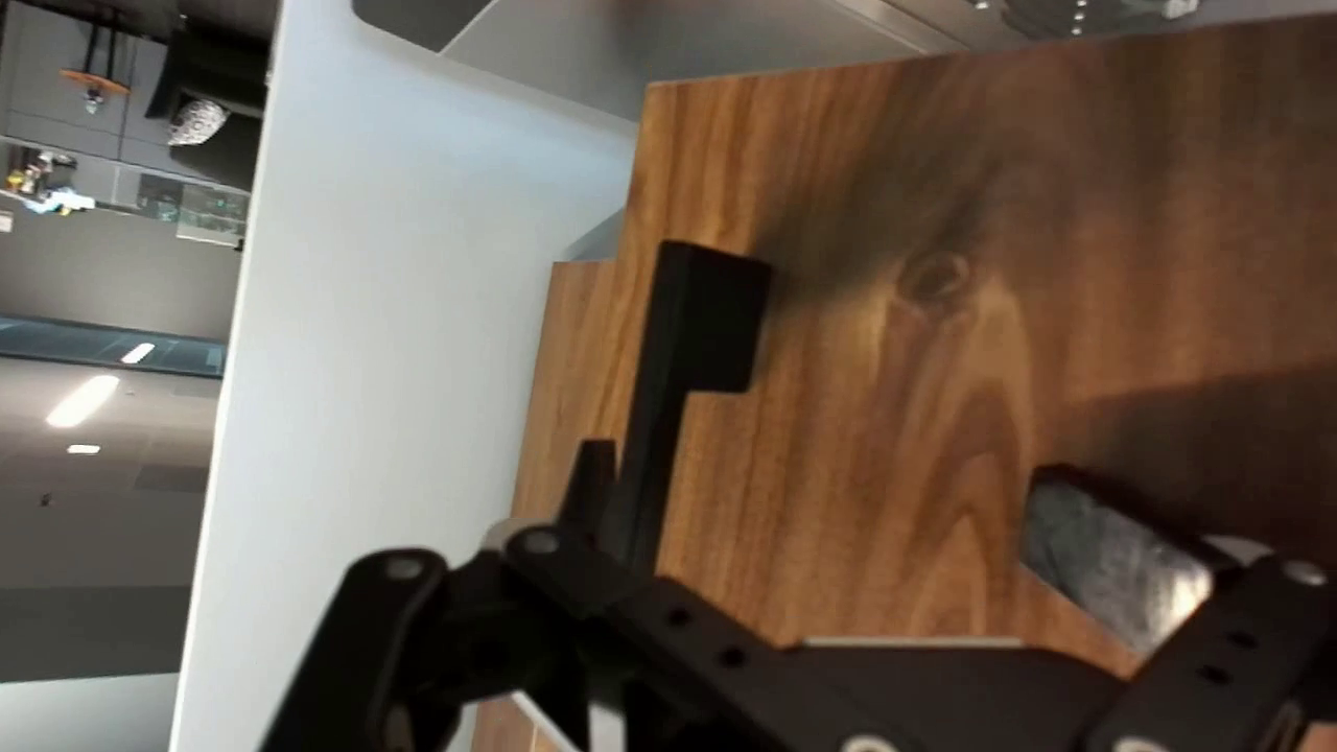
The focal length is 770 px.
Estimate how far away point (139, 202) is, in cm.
525.9
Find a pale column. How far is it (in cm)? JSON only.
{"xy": [418, 262], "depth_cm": 83.4}
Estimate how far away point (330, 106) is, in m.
0.776
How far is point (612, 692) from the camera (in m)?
0.097
